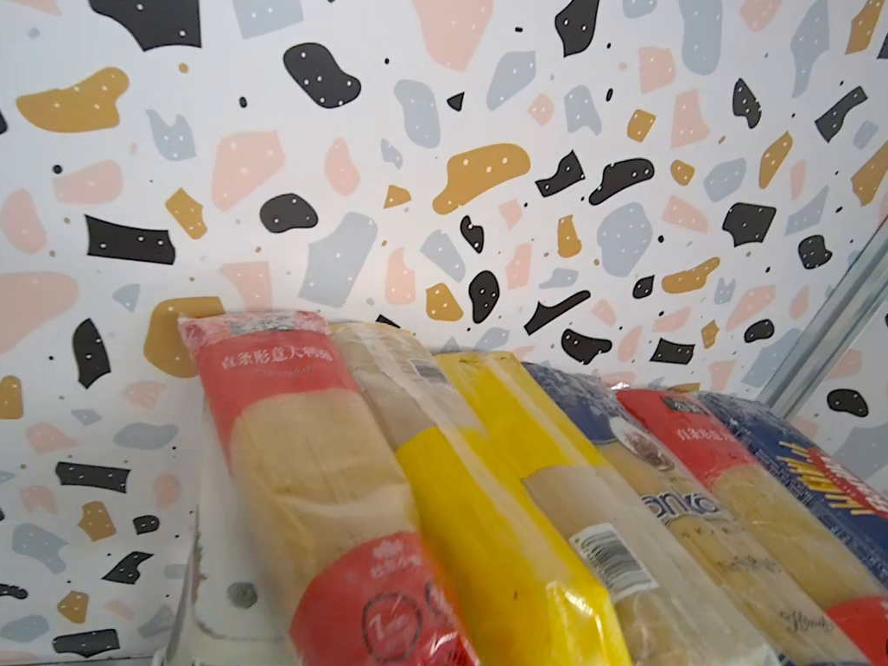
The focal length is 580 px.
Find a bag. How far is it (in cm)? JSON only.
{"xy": [385, 655], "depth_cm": 17.7}
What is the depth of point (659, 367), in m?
0.588
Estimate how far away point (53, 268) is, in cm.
36.6
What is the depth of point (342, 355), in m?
0.366
